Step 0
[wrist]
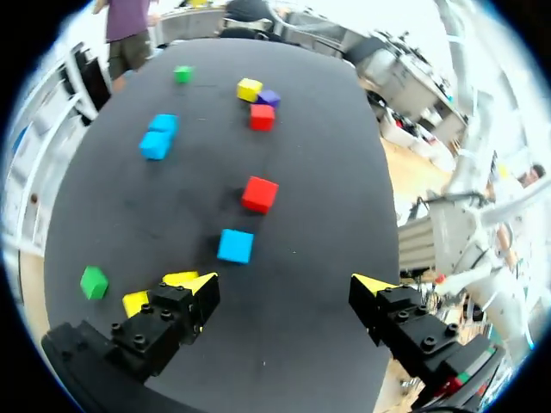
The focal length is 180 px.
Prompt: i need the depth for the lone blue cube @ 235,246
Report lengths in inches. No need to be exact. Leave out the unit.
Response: 7

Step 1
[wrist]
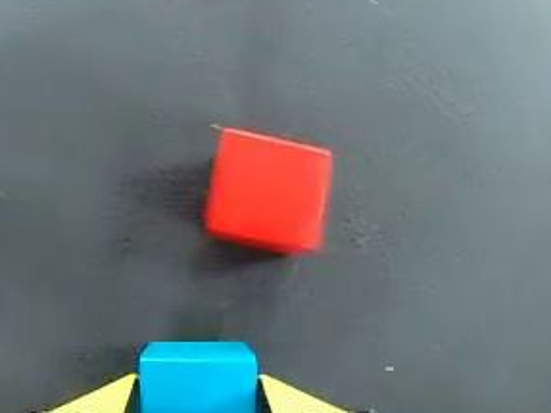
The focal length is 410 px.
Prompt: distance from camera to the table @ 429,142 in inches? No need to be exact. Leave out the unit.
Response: 6

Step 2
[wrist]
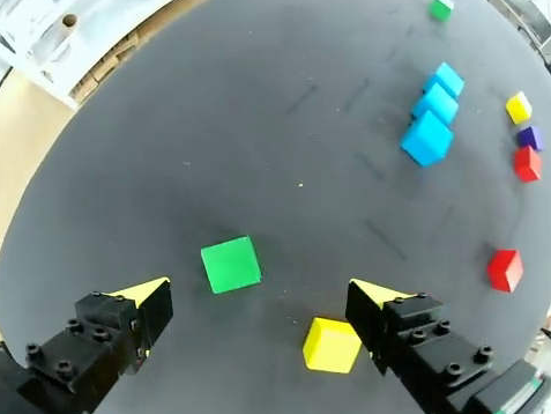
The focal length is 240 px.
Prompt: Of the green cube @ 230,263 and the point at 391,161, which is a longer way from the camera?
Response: point at 391,161

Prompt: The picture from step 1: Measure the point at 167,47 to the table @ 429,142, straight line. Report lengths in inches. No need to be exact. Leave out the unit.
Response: 4

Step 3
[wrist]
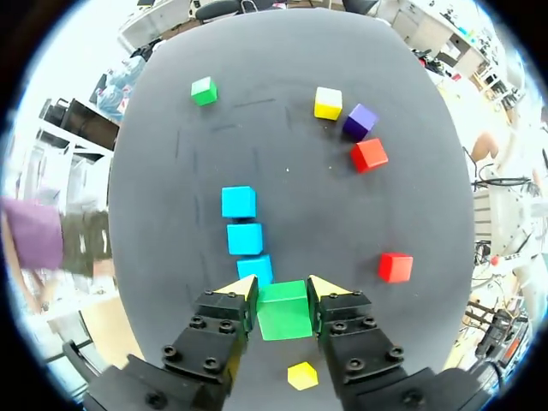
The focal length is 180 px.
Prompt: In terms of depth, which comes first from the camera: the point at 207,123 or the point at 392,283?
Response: point at 392,283

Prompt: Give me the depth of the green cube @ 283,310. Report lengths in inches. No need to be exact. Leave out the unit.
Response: 4

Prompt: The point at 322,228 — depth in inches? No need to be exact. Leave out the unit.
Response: 8

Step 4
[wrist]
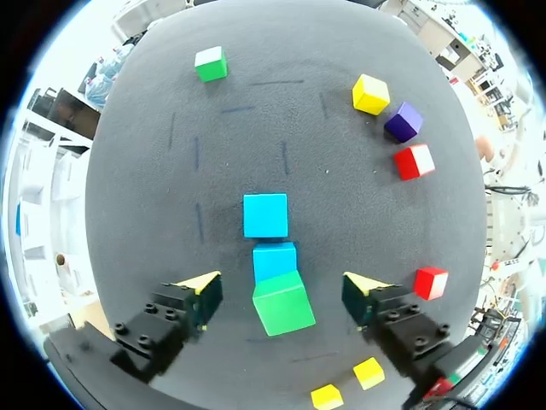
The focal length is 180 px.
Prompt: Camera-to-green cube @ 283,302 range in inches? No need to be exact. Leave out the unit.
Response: 4

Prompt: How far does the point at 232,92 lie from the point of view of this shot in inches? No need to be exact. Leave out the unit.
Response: 6

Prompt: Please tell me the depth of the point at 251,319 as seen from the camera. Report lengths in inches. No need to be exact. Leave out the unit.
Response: 6

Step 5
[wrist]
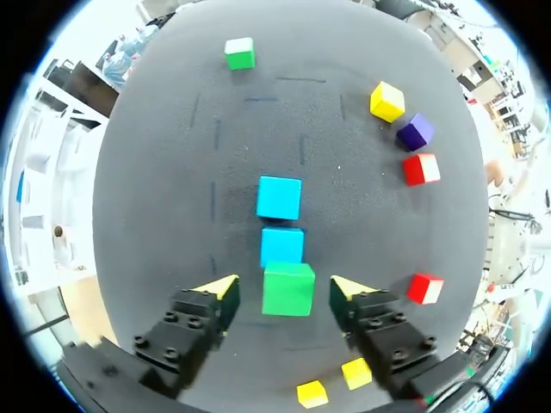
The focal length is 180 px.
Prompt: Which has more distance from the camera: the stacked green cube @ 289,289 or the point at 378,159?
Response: point at 378,159

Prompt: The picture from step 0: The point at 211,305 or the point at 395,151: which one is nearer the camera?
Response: point at 211,305

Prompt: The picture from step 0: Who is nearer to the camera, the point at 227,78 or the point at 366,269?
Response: point at 366,269

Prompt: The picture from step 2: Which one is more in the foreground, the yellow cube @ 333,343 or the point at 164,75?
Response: yellow cube @ 333,343

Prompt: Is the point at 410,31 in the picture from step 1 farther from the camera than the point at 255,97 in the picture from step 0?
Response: Nope

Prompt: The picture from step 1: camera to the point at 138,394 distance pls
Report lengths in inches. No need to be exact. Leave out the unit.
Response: 4

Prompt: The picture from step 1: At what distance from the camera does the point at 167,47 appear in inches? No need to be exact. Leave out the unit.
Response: 6

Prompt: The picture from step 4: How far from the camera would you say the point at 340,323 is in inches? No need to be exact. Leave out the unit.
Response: 6

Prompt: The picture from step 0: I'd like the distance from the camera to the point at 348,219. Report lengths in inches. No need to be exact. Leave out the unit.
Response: 10

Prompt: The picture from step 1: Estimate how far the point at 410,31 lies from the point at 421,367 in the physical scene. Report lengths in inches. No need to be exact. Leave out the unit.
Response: 6

